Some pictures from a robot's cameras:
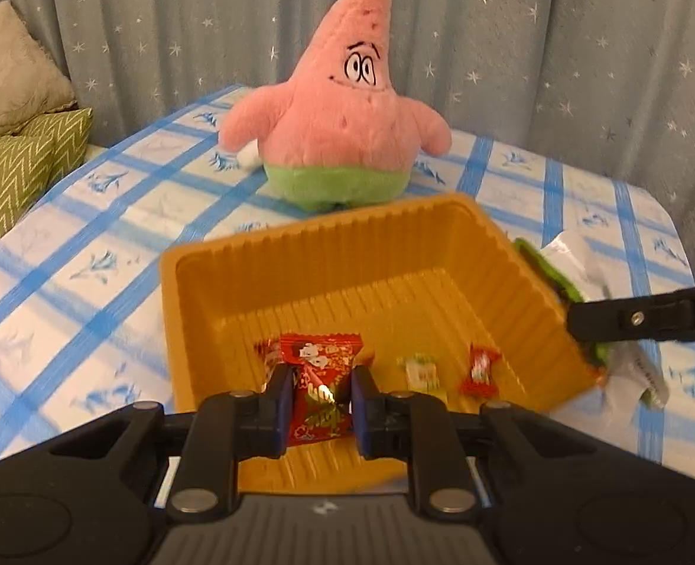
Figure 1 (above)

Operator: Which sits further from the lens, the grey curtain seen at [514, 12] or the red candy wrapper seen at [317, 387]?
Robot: The grey curtain.
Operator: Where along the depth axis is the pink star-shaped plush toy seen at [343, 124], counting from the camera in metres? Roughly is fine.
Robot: 0.39 m.
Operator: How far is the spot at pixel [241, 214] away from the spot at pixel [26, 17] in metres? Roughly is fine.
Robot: 1.14 m.
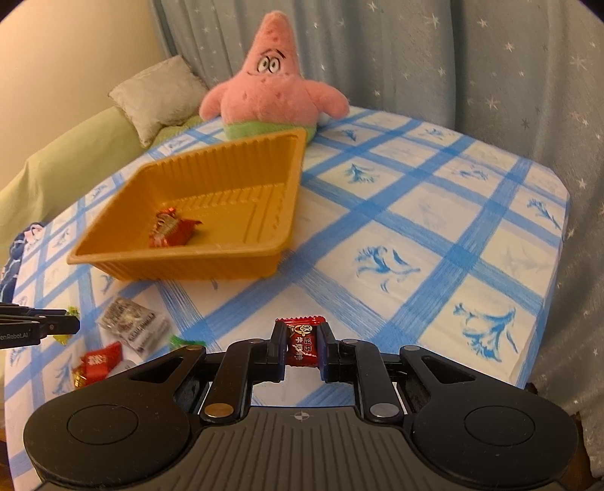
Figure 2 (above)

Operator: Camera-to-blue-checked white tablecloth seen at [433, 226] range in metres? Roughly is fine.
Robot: 0.28 m.
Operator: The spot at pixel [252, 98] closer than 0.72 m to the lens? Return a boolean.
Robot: True
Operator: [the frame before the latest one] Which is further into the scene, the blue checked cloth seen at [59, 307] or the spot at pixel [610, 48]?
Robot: The spot at pixel [610, 48].
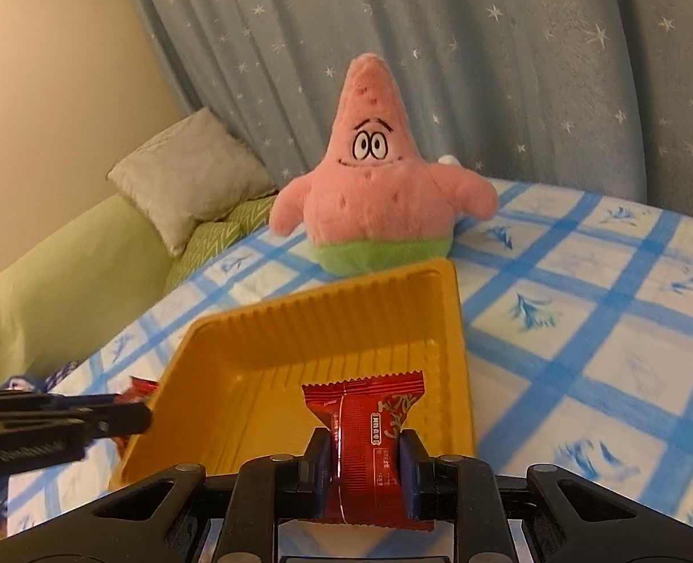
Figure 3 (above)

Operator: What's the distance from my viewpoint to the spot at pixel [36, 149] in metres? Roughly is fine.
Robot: 1.23 m.
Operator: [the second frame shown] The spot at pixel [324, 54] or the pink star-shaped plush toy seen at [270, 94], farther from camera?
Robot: The spot at pixel [324, 54].
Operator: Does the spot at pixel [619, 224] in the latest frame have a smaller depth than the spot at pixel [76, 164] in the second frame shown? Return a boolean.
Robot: True
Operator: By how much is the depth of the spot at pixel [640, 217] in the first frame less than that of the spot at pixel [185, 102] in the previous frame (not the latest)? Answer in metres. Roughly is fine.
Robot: 0.57 m.
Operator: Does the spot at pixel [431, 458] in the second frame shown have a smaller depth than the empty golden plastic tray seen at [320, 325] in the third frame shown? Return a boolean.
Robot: True
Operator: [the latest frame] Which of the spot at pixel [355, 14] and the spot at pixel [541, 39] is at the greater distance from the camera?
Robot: The spot at pixel [355, 14].
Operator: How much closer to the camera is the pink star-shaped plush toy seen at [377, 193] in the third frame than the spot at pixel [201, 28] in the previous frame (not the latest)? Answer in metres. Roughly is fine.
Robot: 0.47 m.
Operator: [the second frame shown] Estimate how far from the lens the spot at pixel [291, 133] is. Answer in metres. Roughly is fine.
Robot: 0.33 m.
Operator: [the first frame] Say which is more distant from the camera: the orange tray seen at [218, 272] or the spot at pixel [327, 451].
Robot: The orange tray seen at [218, 272].
